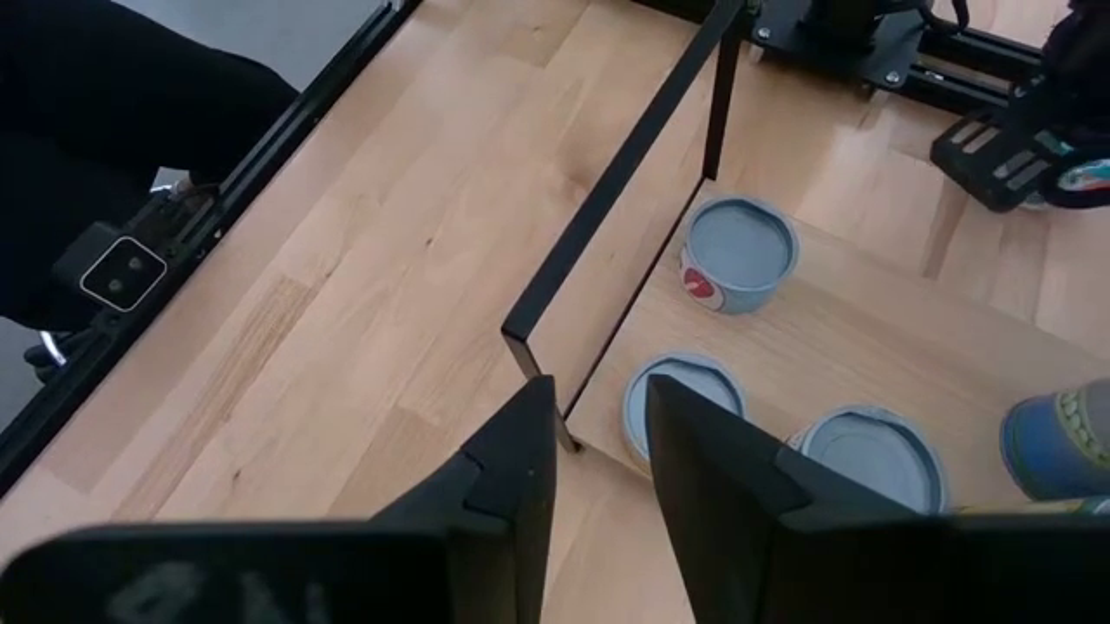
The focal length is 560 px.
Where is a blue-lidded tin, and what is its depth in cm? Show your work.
Position in the image: (1058, 423)
Endpoints: (1055, 394), (1055, 498)
Apparent size = 498 - 394 = 104 px
Physical size: about 5.4 cm
Depth = focal length * physical size / apparent size = 560 * 5.4 / 104 = 29.1 cm
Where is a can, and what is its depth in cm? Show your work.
Position in the image: (737, 257)
Endpoints: (721, 311), (756, 202)
Apparent size = sqrt((756 - 721)^2 + (311 - 202)^2) = 114 px
Physical size: about 6.9 cm
Depth = focal length * physical size / apparent size = 560 * 6.9 / 114 = 33.9 cm
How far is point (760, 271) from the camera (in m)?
0.322
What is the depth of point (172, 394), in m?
0.369
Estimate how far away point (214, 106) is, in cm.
69.2
